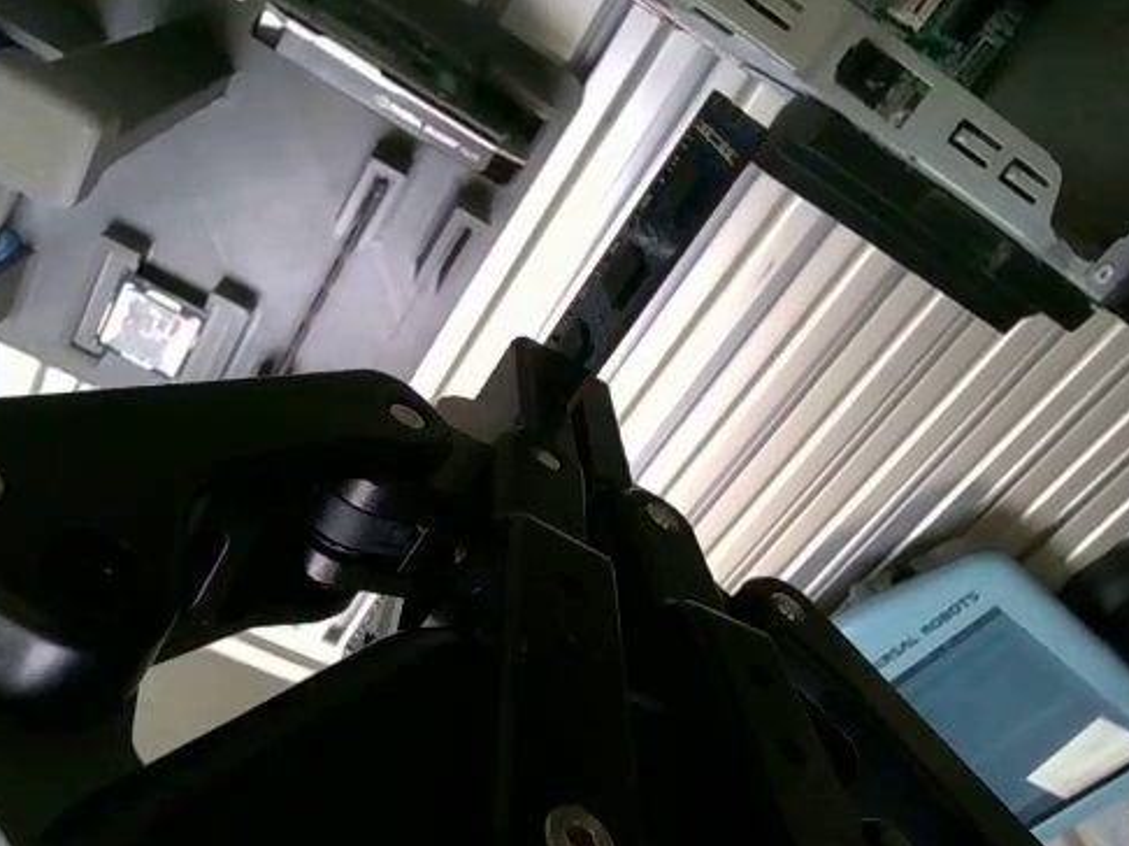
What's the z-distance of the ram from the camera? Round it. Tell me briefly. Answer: About 6 inches from the camera.
